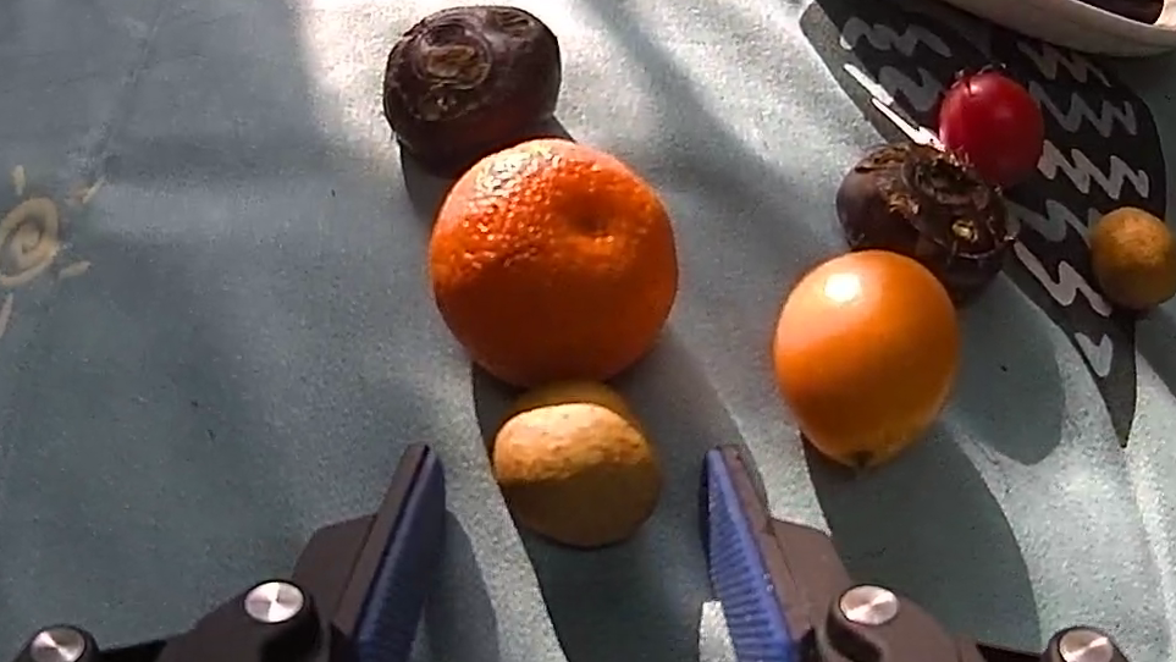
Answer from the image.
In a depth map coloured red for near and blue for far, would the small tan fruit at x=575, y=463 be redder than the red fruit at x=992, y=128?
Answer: yes
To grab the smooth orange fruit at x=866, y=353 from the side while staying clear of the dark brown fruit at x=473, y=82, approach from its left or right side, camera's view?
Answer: right
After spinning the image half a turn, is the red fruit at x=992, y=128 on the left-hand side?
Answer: yes
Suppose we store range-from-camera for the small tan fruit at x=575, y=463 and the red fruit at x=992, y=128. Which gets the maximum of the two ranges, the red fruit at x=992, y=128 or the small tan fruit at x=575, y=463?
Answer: the red fruit
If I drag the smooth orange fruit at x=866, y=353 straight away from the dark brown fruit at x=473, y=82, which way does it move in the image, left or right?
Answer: right
